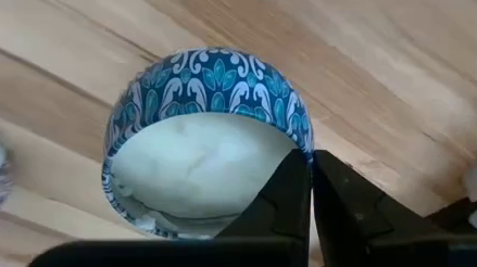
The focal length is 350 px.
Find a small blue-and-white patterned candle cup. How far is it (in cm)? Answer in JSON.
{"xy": [208, 123], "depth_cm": 10.5}
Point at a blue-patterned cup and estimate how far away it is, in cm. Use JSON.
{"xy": [211, 79], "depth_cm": 9.2}
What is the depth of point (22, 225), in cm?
24.1
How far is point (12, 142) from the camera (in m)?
0.19
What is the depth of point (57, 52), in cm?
15.1
